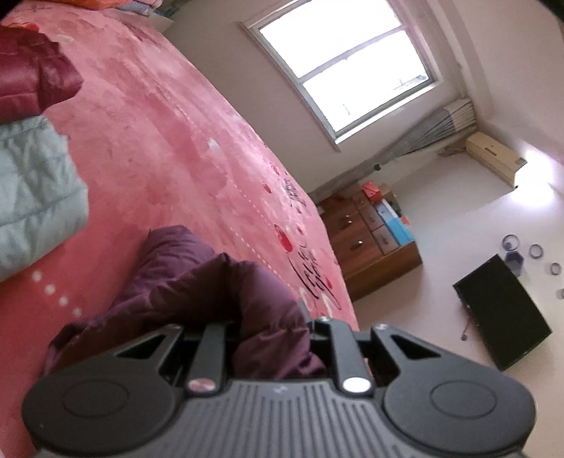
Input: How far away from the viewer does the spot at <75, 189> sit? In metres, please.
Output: About 0.19 m from the camera.
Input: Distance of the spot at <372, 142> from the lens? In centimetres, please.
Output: Around 222 cm.
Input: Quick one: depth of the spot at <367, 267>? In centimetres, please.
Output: 171 cm or so.
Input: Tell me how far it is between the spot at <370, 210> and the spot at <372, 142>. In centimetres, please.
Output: I get 73 cm.
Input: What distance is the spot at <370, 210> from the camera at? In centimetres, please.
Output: Approximately 202 cm.
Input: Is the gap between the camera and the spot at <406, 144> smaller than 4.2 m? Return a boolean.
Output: true
